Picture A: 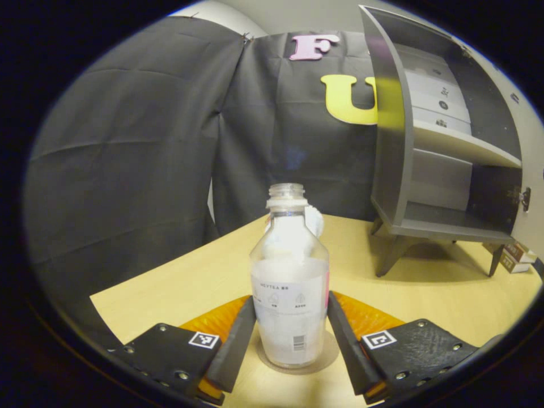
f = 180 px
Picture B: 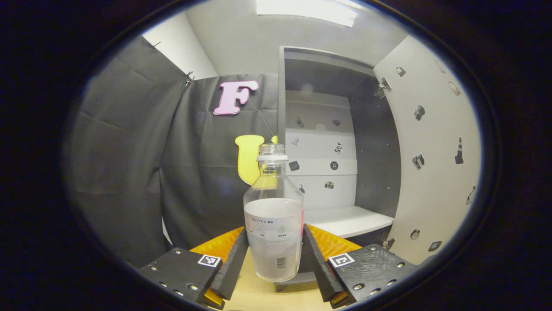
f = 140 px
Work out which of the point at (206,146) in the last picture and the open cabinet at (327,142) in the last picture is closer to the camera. Closer: the open cabinet at (327,142) in the last picture
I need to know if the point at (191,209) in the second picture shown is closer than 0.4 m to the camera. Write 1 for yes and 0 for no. 0
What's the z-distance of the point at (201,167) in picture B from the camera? Its depth is about 0.802 m.
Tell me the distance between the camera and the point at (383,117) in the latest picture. 0.401 m, roughly.
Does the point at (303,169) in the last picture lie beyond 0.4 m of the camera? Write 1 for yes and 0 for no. 1
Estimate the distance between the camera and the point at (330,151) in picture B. 0.631 m or so.
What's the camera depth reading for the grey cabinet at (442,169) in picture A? 0.416 m.
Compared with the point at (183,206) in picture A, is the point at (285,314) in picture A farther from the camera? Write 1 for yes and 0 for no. 0
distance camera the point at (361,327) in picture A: 0.076 m from the camera.
